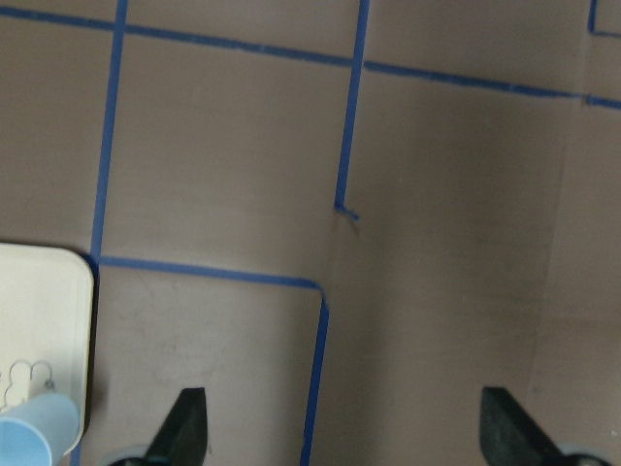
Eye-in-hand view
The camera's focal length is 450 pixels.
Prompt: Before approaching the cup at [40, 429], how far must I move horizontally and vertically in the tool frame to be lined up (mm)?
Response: 263 mm to the left / 147 mm down.

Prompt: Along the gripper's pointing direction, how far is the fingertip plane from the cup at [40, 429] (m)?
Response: 0.236 m.

